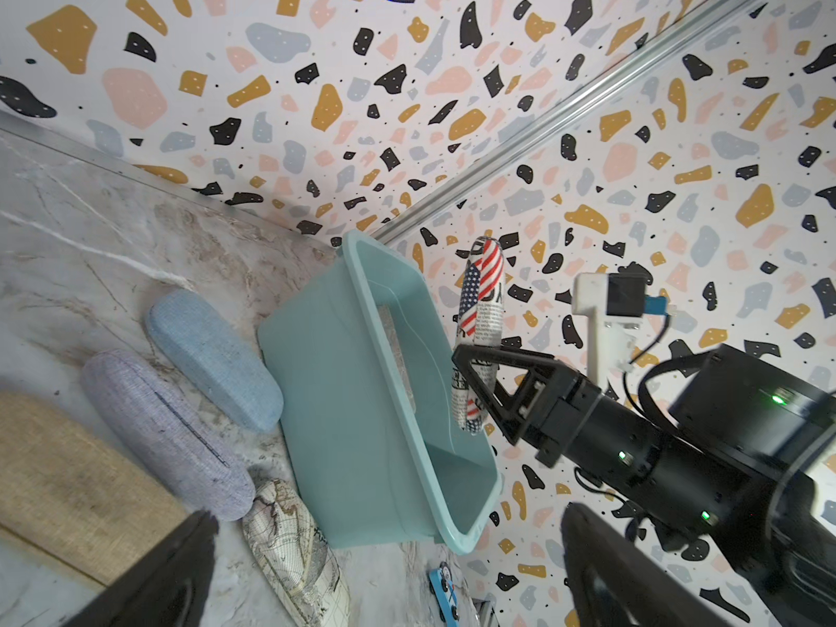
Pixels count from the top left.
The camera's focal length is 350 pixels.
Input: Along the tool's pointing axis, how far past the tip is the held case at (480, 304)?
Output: about 206 mm
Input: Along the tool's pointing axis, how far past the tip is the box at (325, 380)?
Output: about 245 mm
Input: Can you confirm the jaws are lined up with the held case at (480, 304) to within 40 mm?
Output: no
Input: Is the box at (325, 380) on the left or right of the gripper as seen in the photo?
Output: left
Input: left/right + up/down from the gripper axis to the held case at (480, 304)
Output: right 78 mm, then down 29 mm
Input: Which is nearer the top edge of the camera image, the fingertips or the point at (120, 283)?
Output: the point at (120, 283)
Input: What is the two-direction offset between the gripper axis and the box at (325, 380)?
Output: left 64 mm, then down 127 mm
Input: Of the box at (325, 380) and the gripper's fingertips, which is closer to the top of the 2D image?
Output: the box at (325, 380)
